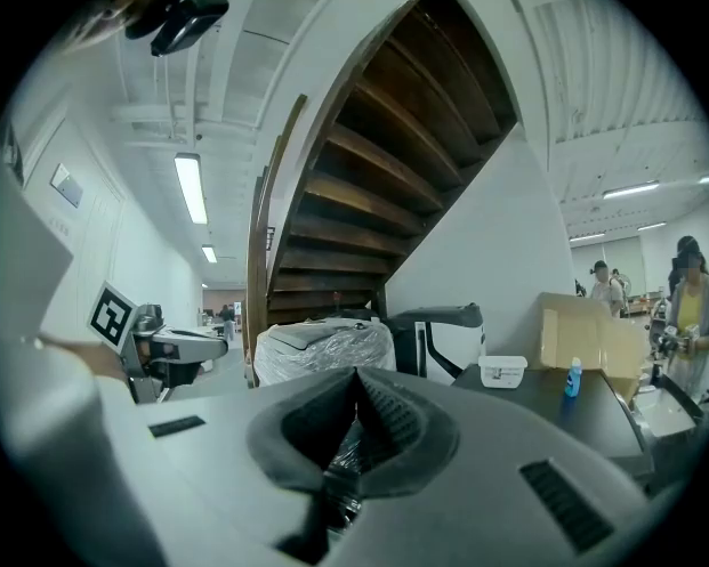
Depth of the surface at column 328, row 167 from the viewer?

833 mm

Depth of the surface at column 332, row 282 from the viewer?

1628 mm

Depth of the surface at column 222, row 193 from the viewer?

1642 mm

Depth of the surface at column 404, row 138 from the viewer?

786 mm

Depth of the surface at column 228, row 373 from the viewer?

2322 mm

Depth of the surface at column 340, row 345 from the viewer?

566 mm

